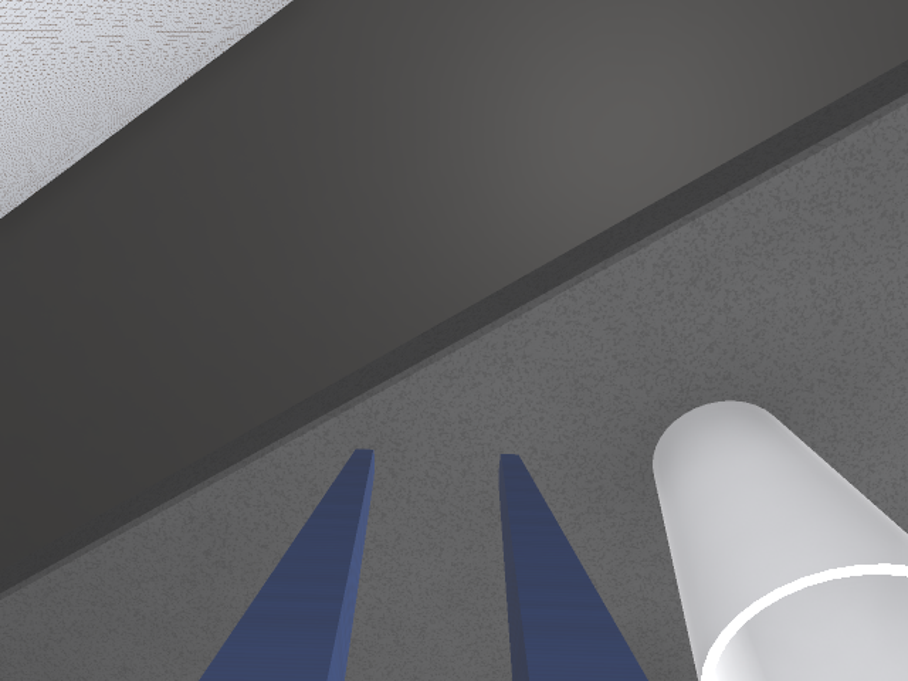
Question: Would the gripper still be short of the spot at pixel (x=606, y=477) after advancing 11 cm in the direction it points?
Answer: No

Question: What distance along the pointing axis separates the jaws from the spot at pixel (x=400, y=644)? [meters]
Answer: Something like 0.08 m.

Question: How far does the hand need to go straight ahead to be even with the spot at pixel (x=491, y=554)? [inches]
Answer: It's 3 in.

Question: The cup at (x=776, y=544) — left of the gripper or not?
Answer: No

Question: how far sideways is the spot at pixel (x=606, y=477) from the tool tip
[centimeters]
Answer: About 6 cm right, I think.

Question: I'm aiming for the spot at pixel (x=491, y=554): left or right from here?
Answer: Pretty sure it's right.

